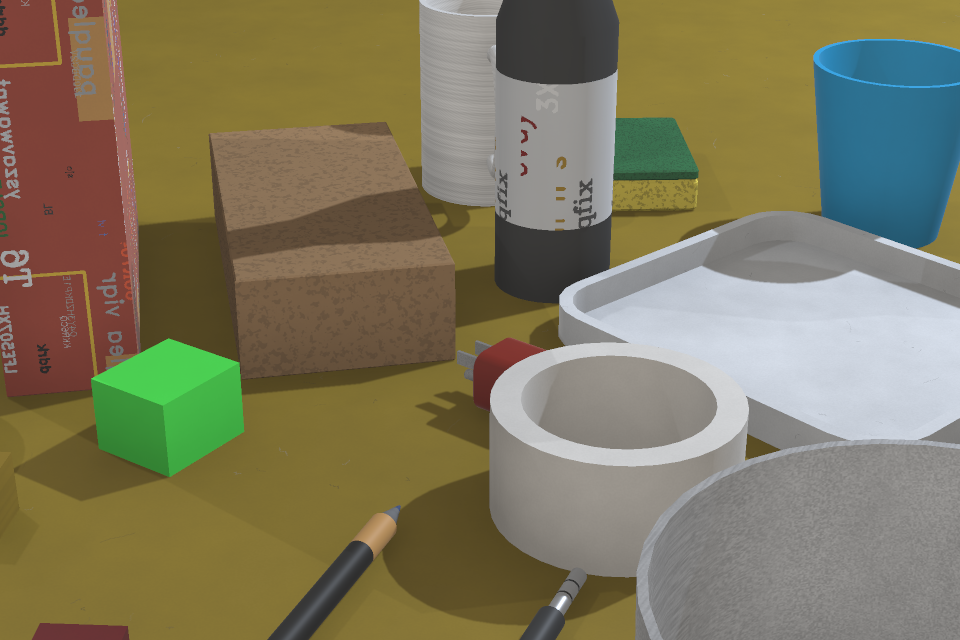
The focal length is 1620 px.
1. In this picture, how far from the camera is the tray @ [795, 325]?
roughly 0.791 m
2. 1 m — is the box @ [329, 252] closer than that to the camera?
yes
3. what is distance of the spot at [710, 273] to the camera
roughly 0.847 m
